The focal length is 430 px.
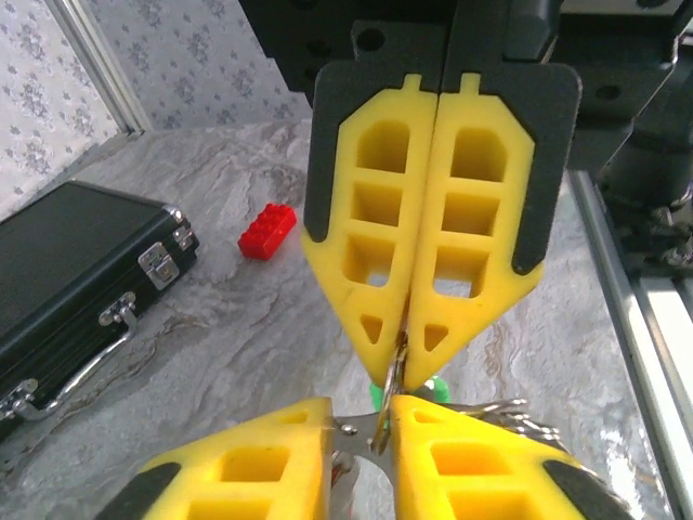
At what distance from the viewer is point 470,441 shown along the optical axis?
7.1cm

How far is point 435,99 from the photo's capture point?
84 millimetres

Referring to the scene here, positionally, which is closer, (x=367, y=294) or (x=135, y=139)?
(x=367, y=294)

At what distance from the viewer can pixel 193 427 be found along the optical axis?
305 millimetres

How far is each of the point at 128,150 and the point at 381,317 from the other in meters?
0.723

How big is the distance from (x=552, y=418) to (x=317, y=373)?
163 millimetres

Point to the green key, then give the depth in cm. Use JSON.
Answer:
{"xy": [432, 387], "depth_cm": 10.0}

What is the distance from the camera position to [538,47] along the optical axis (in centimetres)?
8.0

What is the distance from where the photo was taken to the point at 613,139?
0.389 feet

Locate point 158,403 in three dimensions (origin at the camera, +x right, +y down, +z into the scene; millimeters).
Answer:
(-149, 110, 325)

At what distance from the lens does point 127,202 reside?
0.422 m

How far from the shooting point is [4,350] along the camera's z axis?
0.993ft

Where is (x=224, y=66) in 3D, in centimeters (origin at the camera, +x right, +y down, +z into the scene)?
(-21.3, -32.6, 70.9)

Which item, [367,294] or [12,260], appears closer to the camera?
[367,294]

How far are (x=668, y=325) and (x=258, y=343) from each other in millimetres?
308

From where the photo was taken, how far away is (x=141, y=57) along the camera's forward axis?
0.726 m

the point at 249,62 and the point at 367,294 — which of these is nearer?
the point at 367,294

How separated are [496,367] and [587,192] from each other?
22.4cm
